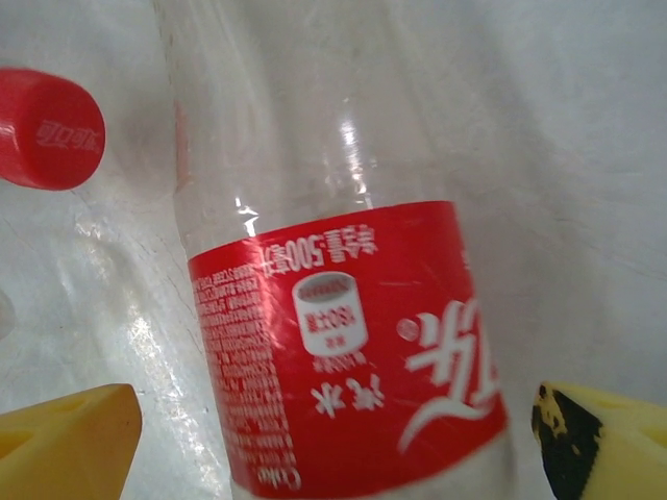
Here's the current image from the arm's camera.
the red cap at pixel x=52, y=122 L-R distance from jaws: 7.0 cm left.
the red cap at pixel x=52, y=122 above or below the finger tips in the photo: Above.
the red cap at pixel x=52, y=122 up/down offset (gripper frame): 5.7 cm up.
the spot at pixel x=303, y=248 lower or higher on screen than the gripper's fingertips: Higher.
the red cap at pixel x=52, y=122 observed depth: 10.0 cm.
